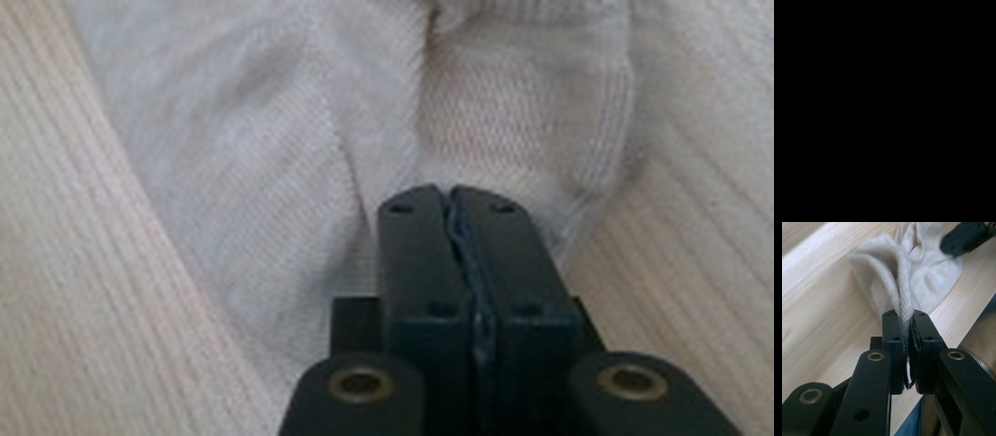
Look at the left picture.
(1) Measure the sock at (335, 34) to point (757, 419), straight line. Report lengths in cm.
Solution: Straight line: 8 centimeters.
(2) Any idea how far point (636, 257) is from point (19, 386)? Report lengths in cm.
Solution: About 10 centimeters apart.
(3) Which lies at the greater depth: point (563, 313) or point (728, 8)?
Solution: Point (728, 8) is the farther one.
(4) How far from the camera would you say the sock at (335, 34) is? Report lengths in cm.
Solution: About 11 centimeters.
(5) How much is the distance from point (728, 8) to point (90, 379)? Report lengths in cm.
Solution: 11 centimeters
